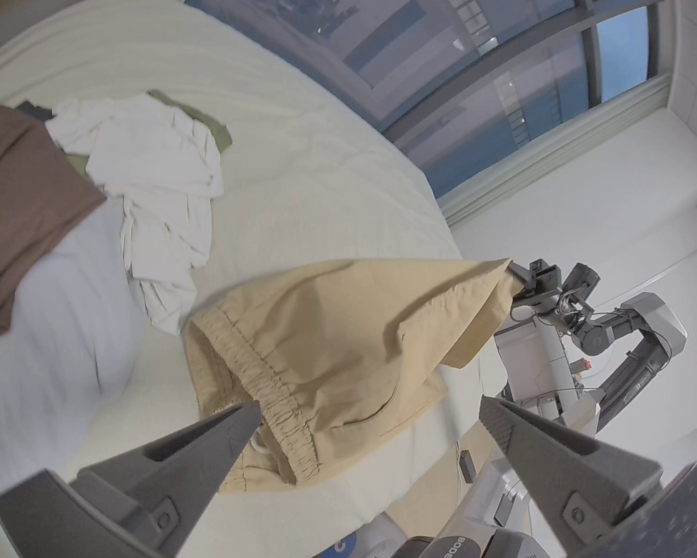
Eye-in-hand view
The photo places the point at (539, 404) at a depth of one thousand seven hundred forty-seven millimetres.
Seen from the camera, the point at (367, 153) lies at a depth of eight hundred forty-eight millimetres.
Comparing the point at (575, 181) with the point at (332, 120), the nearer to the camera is the point at (332, 120).
